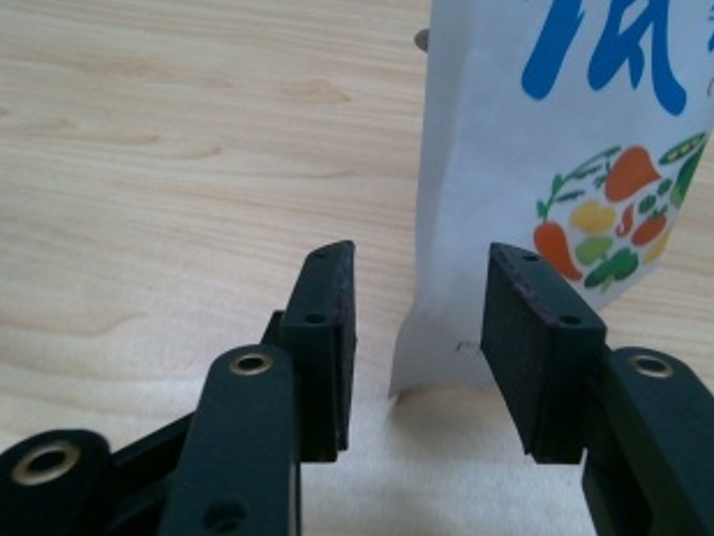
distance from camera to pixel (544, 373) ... 7.3 cm
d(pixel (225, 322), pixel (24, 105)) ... 18.9 cm
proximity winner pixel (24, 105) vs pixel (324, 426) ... Pixel (324, 426)
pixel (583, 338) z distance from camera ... 7.1 cm
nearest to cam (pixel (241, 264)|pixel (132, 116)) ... Pixel (241, 264)
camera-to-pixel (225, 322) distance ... 17.4 cm
